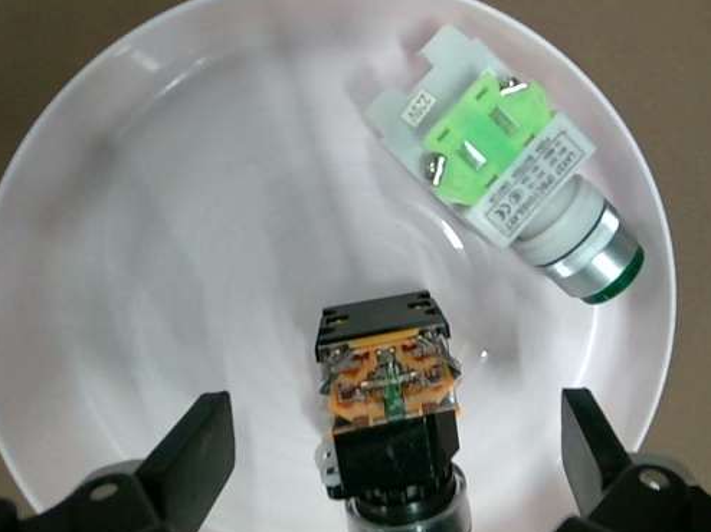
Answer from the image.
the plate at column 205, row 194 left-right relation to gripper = Left
